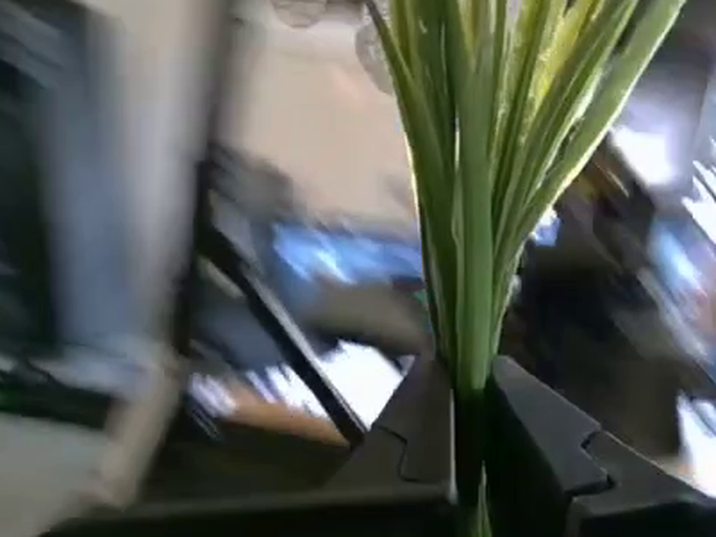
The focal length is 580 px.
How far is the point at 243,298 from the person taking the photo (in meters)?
0.587

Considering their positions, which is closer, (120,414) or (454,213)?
(454,213)

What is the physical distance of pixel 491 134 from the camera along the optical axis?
0.095 m

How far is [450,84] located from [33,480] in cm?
57.7

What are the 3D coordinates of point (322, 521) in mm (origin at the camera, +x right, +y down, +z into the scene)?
(-2, 15, 36)

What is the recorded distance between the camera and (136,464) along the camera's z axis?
563mm

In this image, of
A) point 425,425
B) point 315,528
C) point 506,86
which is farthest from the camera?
point 506,86

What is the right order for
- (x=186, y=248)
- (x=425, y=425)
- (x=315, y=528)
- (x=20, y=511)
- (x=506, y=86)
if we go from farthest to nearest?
(x=186, y=248), (x=20, y=511), (x=506, y=86), (x=425, y=425), (x=315, y=528)

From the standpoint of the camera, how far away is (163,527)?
3.6cm

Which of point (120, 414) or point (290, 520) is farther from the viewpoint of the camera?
point (120, 414)

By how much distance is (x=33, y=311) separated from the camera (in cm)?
70.0

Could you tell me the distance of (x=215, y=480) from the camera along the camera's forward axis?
58.0cm

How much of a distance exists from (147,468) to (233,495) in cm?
9.2

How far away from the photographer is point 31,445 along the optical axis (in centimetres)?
60.0

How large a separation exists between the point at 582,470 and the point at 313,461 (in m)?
0.601

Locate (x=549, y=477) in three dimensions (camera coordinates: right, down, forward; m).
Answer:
(0.021, 0.023, 0.062)

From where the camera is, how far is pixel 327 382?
0.591 m

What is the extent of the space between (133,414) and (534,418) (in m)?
0.564

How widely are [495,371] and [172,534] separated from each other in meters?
0.064

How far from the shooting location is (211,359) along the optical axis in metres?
0.615

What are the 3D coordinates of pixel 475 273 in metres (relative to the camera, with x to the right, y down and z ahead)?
(0.020, 0.001, 0.095)

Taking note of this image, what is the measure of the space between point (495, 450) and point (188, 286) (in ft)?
1.766

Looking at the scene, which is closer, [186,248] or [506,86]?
[506,86]
